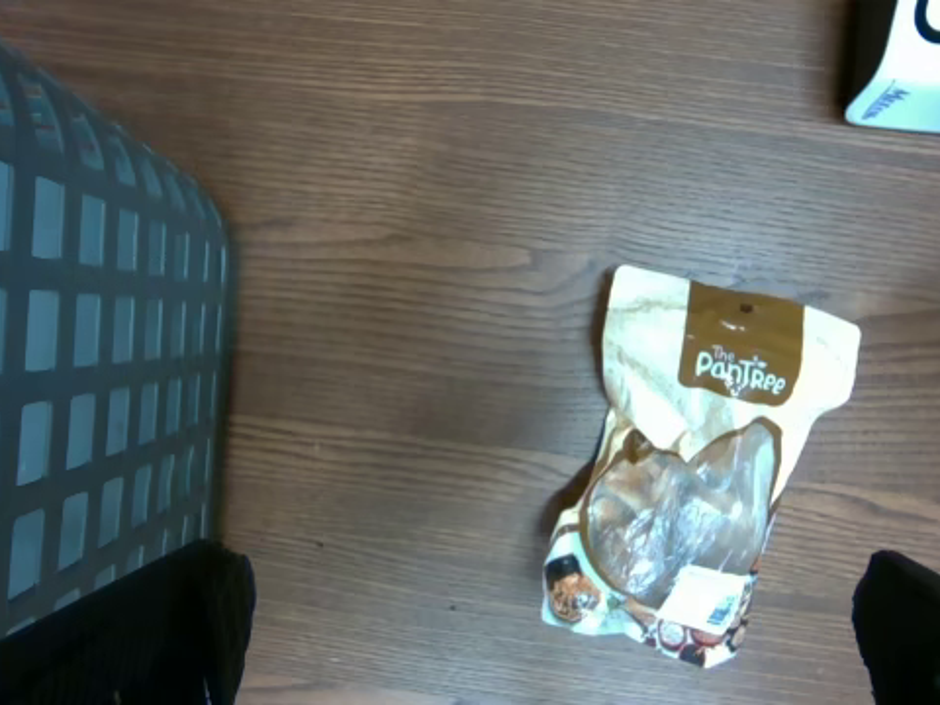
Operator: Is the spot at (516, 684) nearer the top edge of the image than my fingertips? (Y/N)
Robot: N.
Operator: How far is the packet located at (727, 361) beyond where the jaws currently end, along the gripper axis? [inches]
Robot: The packet located at (727, 361): 9.6in.
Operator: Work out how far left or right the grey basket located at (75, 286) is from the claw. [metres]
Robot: Best guess: 0.167m left.
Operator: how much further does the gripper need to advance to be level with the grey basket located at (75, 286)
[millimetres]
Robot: 140mm along the approach axis.
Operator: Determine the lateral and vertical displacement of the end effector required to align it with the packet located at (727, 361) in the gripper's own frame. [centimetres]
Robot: Move 10.0cm right and 8.7cm down.
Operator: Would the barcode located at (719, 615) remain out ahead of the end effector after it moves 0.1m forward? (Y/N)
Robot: Y
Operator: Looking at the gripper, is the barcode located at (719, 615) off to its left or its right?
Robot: right
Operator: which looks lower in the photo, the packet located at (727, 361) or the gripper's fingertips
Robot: In the photo, the gripper's fingertips appear lower than the packet located at (727, 361).
